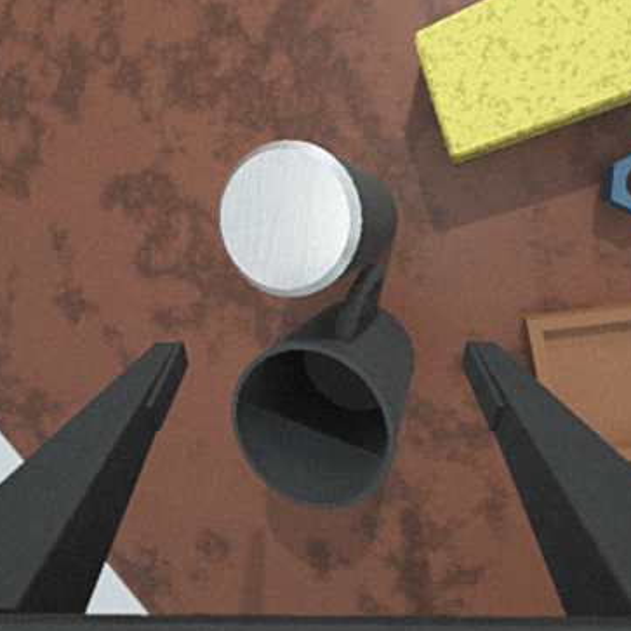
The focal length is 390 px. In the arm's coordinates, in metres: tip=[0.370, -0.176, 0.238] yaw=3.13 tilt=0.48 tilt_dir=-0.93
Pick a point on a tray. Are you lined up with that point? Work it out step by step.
Tray: pixel (626, 376)
Going straight down, the gripper lands at: (388, 283)
Gap right in the picture: about 0.143 m
Gap up in the picture: about -0.048 m
Picture right, in the arm's axes = (cos(yaw), sin(yaw)) = (cos(3.13), sin(3.13)) = (-1.000, 0.012)
Picture up, in the arm's axes = (-sin(yaw), cos(yaw)) = (-0.012, -1.000)
Move = gap right * picture right + gap up * picture up = 0.143 * (-1.000, 0.012) + (-0.048) * (-0.012, -1.000) = (-0.142, 0.050) m
Target = tip + move = (0.370, -0.176) + (-0.142, 0.050) = (0.228, -0.126) m
Length of the move = sqrt((-0.142)^2 + 0.050^2) = 0.151 m
Lined up (within 0.02 m)? 0.151 >= 0.02, so no
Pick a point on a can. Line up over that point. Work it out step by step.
Can: pixel (303, 218)
Going straight down, the gripper lands at: (388, 283)
Gap right in the picture: about -0.018 m
Gap up in the picture: about 0.046 m
Picture right, in the arm's axes = (cos(yaw), sin(yaw)) = (cos(3.13), sin(3.13)) = (-1.000, 0.012)
Picture up, in the arm's axes = (-sin(yaw), cos(yaw)) = (-0.012, -1.000)
Move = gap right * picture right + gap up * picture up = -0.018 * (-1.000, 0.012) + 0.046 * (-0.012, -1.000) = (0.017, -0.046) m
Target = tip + move = (0.370, -0.176) + (0.017, -0.046) = (0.387, -0.222) m
Length of the move = sqrt(0.017^2 + (-0.046)^2) = 0.049 m
Lined up before moving (within 0.02 m)? 0.049 >= 0.02, so no
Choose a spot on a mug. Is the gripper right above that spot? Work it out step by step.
Mug: pixel (324, 404)
Going straight down, the gripper lands at: (388, 283)
Gap right in the picture: about -0.043 m
Gap up in the picture: about -0.090 m
Picture right, in the arm's axes = (cos(yaw), sin(yaw)) = (cos(3.13), sin(3.13)) = (-1.000, 0.012)
Picture up, in the arm's axes = (-sin(yaw), cos(yaw)) = (-0.012, -1.000)
Move = gap right * picture right + gap up * picture up = -0.043 * (-1.000, 0.012) + (-0.090) * (-0.012, -1.000) = (0.044, 0.089) m
Target = tip + move = (0.370, -0.176) + (0.044, 0.089) = (0.414, -0.087) m
Length of the move = sqrt(0.044^2 + 0.089^2) = 0.099 m
Lined up (within 0.02 m)? 0.099 >= 0.02, so no
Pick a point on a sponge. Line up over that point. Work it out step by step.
Sponge: pixel (555, 47)
Going straight down, the gripper lands at: (388, 283)
Gap right in the picture: about 0.086 m
Gap up in the picture: about 0.130 m
Picture right, in the arm's axes = (cos(yaw), sin(yaw)) = (cos(3.13), sin(3.13)) = (-1.000, 0.012)
Picture up, in the arm's axes = (-sin(yaw), cos(yaw)) = (-0.012, -1.000)
Move = gap right * picture right + gap up * picture up = 0.086 * (-1.000, 0.012) + 0.130 * (-0.012, -1.000) = (-0.088, -0.129) m
Target = tip + move = (0.370, -0.176) + (-0.088, -0.129) = (0.282, -0.305) m
Length of the move = sqrt((-0.088)^2 + (-0.129)^2) = 0.156 m
Lined up before moving (within 0.02 m)? 0.156 >= 0.02, so no
